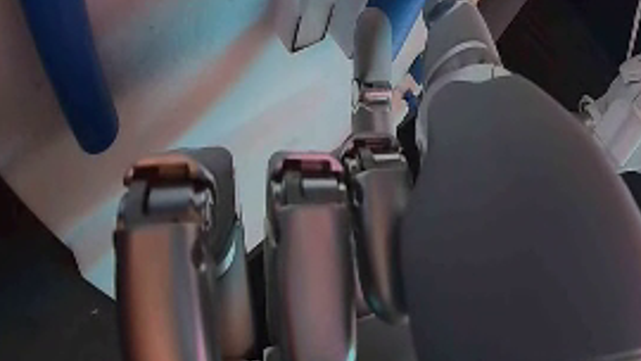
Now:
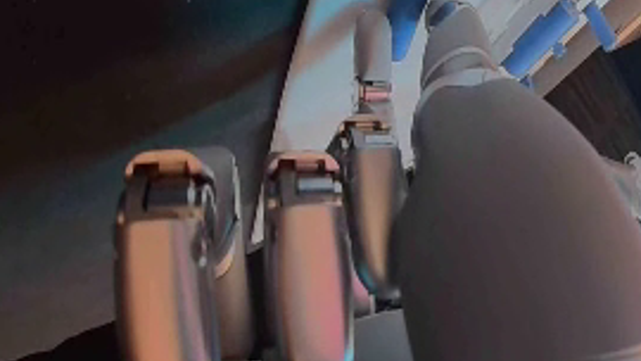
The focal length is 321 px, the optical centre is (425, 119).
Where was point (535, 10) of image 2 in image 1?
out of view
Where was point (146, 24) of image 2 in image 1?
moved
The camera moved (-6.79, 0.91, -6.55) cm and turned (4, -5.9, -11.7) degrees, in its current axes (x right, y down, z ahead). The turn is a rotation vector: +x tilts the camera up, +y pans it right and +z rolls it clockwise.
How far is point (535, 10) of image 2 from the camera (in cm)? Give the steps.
Same point in image 1: out of view, so can't triangulate
Estimated depth ≈ 18.3 cm
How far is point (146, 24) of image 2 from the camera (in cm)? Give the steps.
Same point in image 1: it moved, so can't triangulate
Estimated depth ≈ 7.0 cm
